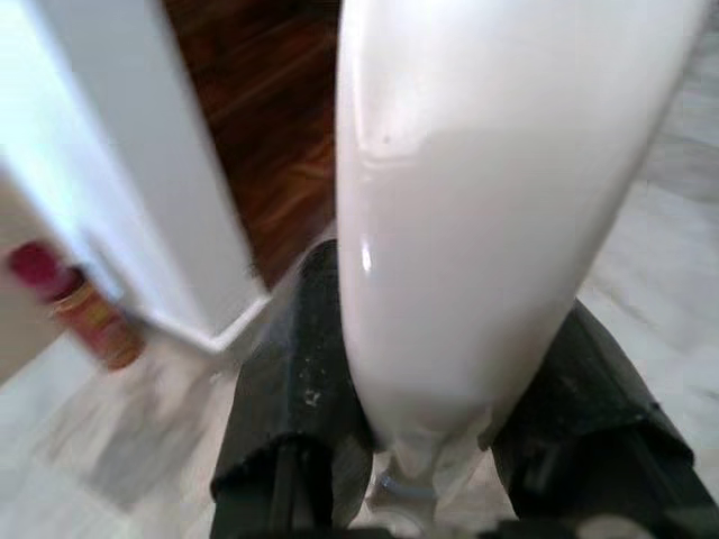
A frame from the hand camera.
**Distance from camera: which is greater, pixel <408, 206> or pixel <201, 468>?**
pixel <201, 468>

